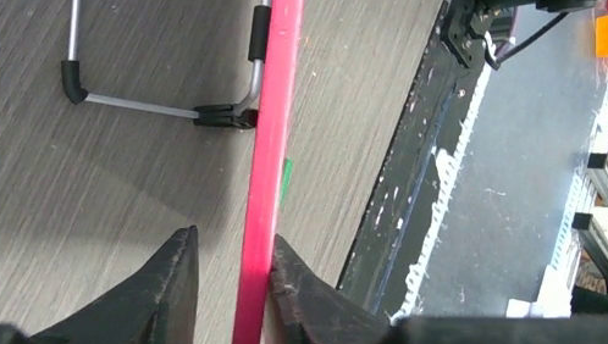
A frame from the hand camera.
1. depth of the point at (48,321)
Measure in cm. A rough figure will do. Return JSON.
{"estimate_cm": 30}
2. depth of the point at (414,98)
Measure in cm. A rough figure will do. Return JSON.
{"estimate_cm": 57}
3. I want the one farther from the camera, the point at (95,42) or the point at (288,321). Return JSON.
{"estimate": "point at (95,42)"}
